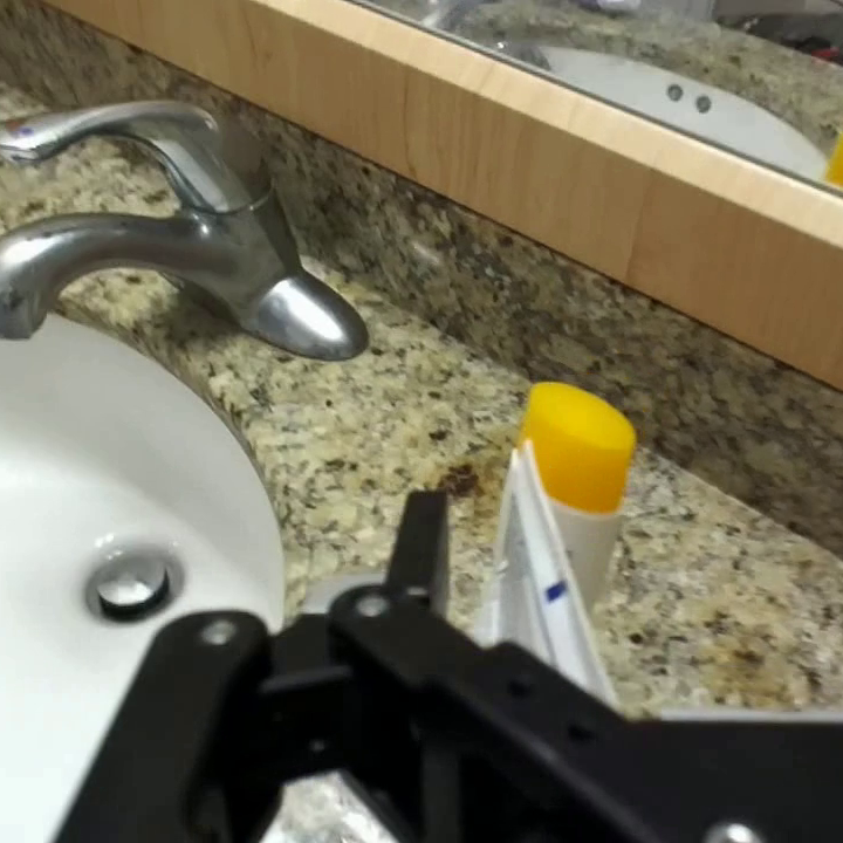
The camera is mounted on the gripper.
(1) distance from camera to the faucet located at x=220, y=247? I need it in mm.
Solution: approx. 417 millimeters
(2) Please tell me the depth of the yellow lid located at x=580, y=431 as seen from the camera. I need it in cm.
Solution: approx. 25.2 centimeters
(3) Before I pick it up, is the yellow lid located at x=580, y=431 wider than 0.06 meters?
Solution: nope
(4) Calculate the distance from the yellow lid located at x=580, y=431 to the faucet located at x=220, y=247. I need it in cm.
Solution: approx. 25.0 centimeters
